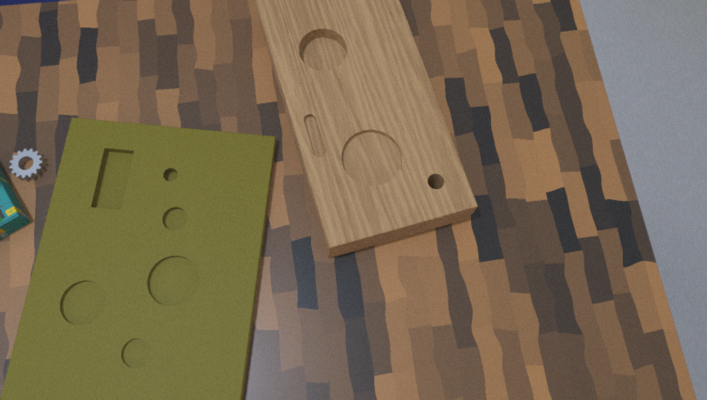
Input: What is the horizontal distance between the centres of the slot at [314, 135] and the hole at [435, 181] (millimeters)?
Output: 95 mm
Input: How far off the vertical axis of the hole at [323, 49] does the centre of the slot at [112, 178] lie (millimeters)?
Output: 185 mm
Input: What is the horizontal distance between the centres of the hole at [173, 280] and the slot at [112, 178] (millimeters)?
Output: 92 mm
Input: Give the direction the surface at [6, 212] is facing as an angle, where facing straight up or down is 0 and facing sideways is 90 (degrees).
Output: 0 degrees
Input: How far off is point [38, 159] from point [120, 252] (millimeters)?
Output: 99 mm
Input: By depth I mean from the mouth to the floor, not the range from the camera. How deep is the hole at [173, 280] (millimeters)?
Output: 4 mm
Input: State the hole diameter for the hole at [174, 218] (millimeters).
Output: 18 mm
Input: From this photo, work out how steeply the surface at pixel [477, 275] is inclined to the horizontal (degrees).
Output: 0 degrees
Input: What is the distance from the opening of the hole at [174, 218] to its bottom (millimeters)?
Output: 5 mm
